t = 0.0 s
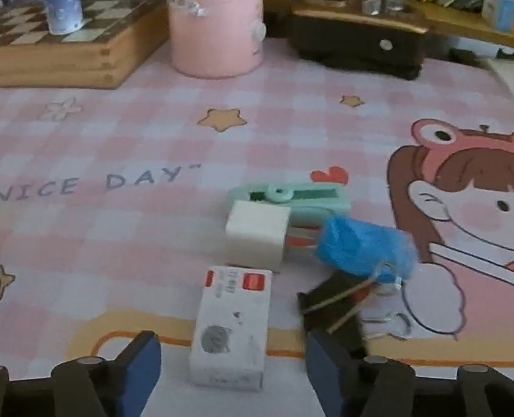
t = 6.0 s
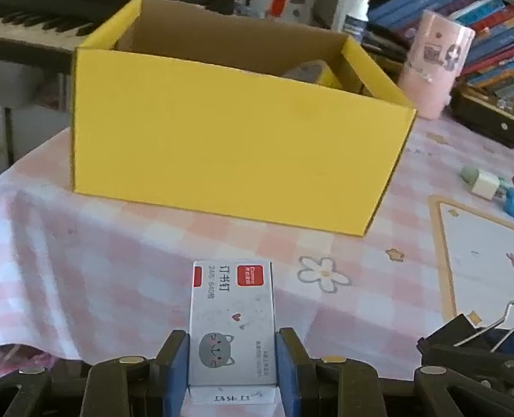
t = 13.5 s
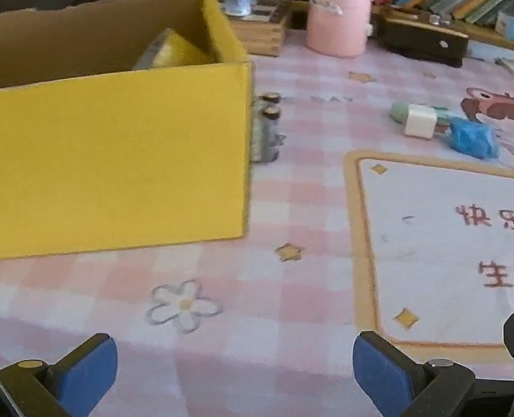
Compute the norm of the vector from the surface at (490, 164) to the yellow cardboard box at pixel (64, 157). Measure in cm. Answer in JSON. {"result_cm": 36}
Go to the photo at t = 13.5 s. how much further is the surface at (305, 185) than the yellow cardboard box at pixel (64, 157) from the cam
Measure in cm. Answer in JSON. {"result_cm": 11}
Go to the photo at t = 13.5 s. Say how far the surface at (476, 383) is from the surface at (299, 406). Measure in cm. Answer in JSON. {"result_cm": 16}
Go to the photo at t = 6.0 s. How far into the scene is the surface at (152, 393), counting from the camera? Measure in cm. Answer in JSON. {"result_cm": 9}
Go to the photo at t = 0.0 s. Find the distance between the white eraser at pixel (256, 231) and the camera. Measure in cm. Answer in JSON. {"result_cm": 21}
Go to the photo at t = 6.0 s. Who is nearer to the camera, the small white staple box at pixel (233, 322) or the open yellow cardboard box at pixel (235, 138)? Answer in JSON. {"result": "small white staple box"}
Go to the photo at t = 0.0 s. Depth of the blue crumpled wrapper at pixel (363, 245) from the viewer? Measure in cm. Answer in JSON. {"result_cm": 21}
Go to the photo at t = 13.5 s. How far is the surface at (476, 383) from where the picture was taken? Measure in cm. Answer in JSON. {"result_cm": 9}
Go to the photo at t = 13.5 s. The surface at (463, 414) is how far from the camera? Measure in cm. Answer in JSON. {"result_cm": 8}
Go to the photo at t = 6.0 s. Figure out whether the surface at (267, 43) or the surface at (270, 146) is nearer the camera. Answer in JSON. {"result": "surface at (270, 146)"}
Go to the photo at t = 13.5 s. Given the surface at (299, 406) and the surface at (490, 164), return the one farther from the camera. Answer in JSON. {"result": "surface at (490, 164)"}
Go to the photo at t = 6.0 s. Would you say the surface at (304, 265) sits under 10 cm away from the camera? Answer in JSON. {"result": false}
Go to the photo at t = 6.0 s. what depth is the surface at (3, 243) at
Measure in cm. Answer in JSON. {"result_cm": 36}
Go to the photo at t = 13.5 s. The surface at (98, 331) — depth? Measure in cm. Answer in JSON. {"result_cm": 23}
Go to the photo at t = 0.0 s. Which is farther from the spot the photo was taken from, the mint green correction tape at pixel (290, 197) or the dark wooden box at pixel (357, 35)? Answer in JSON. {"result": "dark wooden box"}
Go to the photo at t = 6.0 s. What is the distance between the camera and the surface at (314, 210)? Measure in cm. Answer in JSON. {"result_cm": 35}
